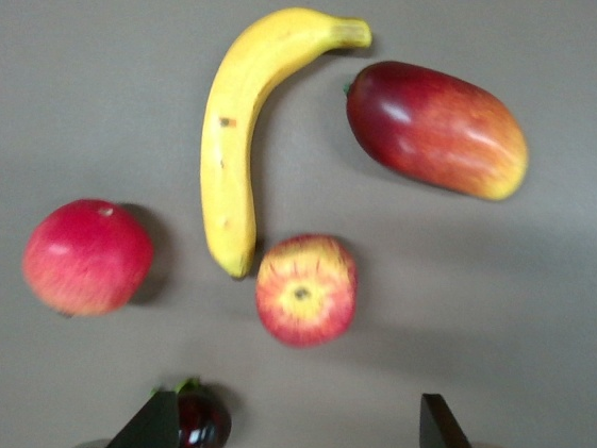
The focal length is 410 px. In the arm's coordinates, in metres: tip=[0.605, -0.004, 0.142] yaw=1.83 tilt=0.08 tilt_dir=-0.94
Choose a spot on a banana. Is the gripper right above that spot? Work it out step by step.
Banana: at (289, 37)
Spot straight below the gripper: (319, 342)
Error right in the picture ≈ -0.017 m
Error up in the picture ≈ 0.191 m
Picture right, in the arm's axes = (cos(yaw), sin(yaw)) = (cos(1.83), sin(1.83)) = (-0.256, 0.967)
Picture up, in the arm's axes = (-sin(yaw), cos(yaw)) = (-0.967, -0.256)
Move = error right × picture right + error up × picture up = -0.017 × (-0.256, 0.967) + 0.191 × (-0.967, -0.256) = (-0.180, -0.065) m
Goal = tip + move = (0.605, -0.004) + (-0.180, -0.065) = (0.425, -0.069) m
Distance to move = √((-0.180)² + (-0.065)²) = 0.191 m
Lined up (within 0.02 m)? 0.191 ≥ 0.02, so no
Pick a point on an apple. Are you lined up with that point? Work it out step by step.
Apple: at (305, 284)
Spot straight below the gripper: (319, 342)
Error right in the picture ≈ -0.008 m
Error up in the picture ≈ 0.037 m
Picture right, in the arm's axes = (cos(yaw), sin(yaw)) = (cos(1.83), sin(1.83)) = (-0.256, 0.967)
Picture up, in the arm's axes = (-sin(yaw), cos(yaw)) = (-0.967, -0.256)
Move = error right × picture right + error up × picture up = -0.008 × (-0.256, 0.967) + 0.037 × (-0.967, -0.256) = (-0.034, -0.017) m
Goal = tip + move = (0.605, -0.004) + (-0.034, -0.017) = (0.571, -0.021) m
Distance to move = √((-0.034)² + (-0.017)²) = 0.038 m
Lined up (within 0.02 m)? 0.038 ≥ 0.02, so no
